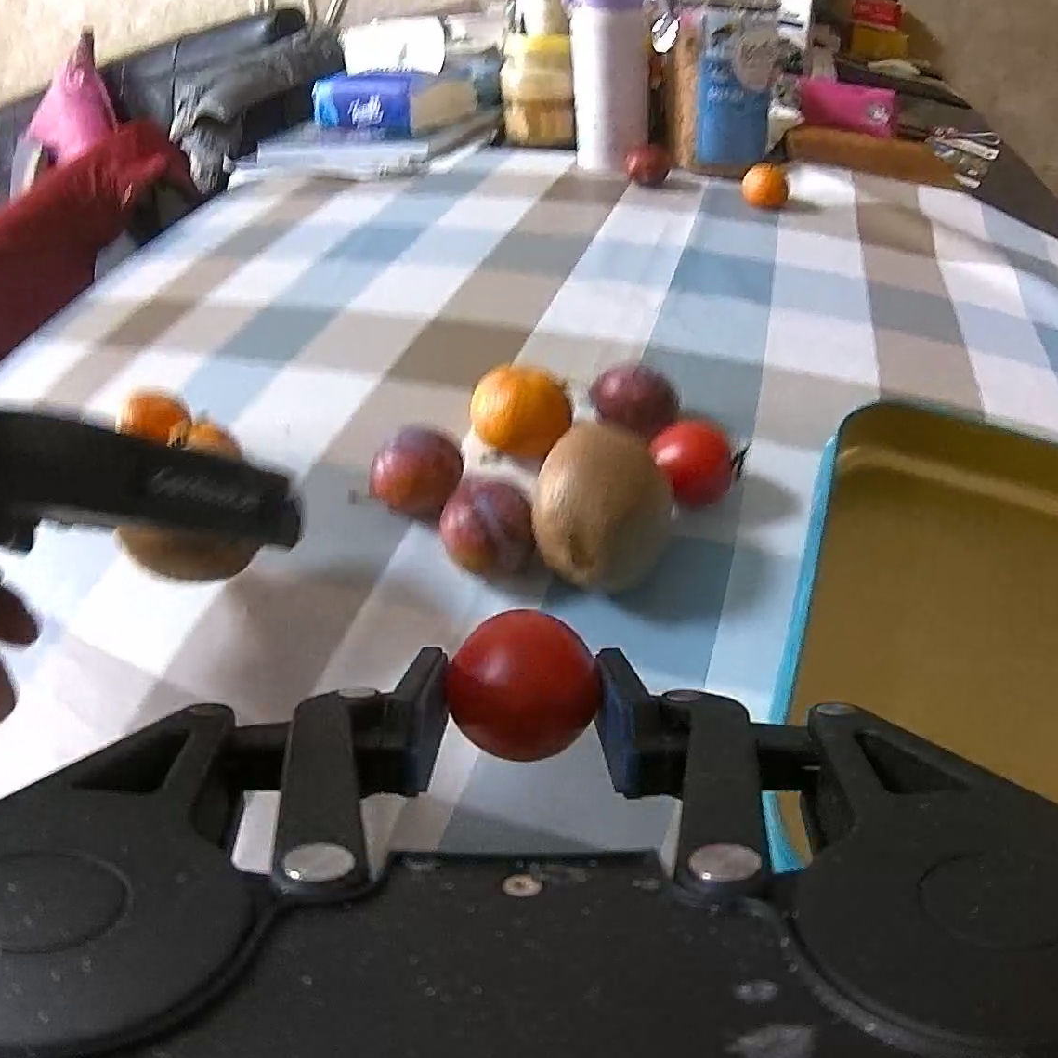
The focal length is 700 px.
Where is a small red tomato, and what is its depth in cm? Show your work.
Position in the image: (696, 458)
Edges: (676, 422), (718, 500)
Apparent size = sqrt((718 - 676)**2 + (500 - 422)**2) = 89 px
Real size ~ 3.5 cm
Depth = focal length * real size / apparent size = 700 * 3.5 / 89 = 27.5 cm
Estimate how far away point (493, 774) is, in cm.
20.8
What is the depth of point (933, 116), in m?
0.801
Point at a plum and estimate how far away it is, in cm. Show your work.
Position in the image: (417, 470)
Edges: (396, 511), (436, 430)
Apparent size = sqrt((436 - 396)**2 + (511 - 430)**2) = 90 px
Real size ~ 3.6 cm
Depth = focal length * real size / apparent size = 700 * 3.6 / 90 = 28.0 cm
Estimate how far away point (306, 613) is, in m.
0.257
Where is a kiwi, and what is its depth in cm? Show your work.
Position in the image: (603, 503)
Edges: (588, 588), (616, 427)
Apparent size = sqrt((616 - 588)**2 + (588 - 427)**2) = 163 px
Real size ~ 5.7 cm
Depth = focal length * real size / apparent size = 700 * 5.7 / 163 = 24.5 cm
